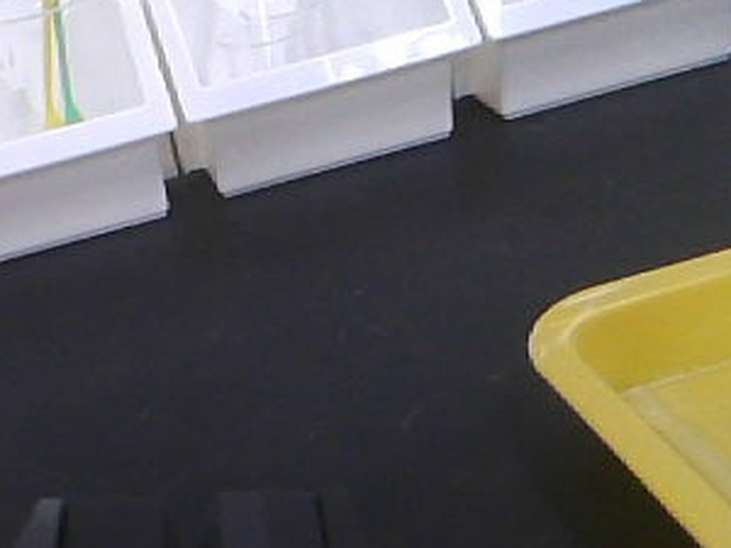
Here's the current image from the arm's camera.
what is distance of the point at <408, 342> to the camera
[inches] 19.1
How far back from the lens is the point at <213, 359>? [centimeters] 49.5
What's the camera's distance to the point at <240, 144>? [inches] 24.5
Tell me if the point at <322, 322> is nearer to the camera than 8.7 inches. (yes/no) no
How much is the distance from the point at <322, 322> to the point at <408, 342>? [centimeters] 4.3
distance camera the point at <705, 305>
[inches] 17.1
